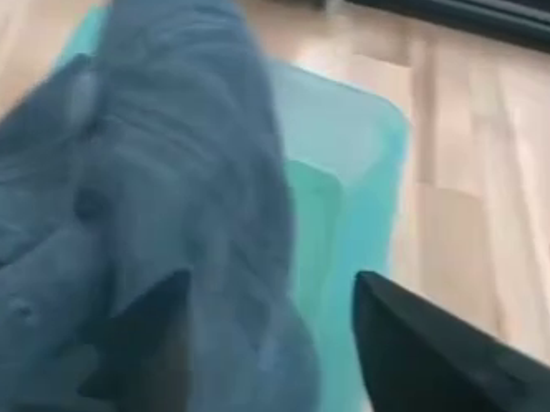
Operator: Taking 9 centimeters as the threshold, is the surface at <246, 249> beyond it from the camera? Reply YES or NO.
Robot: YES
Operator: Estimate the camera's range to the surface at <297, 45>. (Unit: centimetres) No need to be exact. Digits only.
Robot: 42
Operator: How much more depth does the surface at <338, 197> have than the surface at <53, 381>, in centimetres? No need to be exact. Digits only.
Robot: 30
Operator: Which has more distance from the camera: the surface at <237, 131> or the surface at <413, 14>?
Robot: surface at <413, 14>
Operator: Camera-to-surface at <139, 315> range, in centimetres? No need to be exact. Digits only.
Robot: 8
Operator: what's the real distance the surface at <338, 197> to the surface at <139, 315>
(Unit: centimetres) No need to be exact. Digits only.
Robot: 29
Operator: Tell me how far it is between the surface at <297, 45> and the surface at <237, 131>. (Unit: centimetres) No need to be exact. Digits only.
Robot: 28
